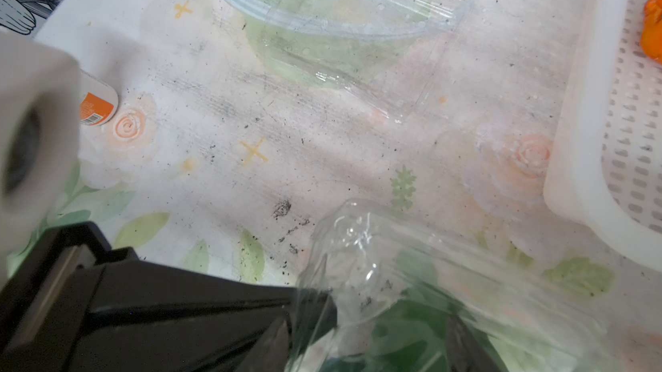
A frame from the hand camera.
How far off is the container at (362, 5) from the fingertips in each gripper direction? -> To land the fingertips on the container at (362, 5), translate the gripper 5 mm left, 109 mm up and 248 mm forward.
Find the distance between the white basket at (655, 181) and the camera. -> Along the camera's viewing axis, the white basket at (655, 181) is 202 mm out.
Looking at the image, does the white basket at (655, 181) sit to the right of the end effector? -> Yep
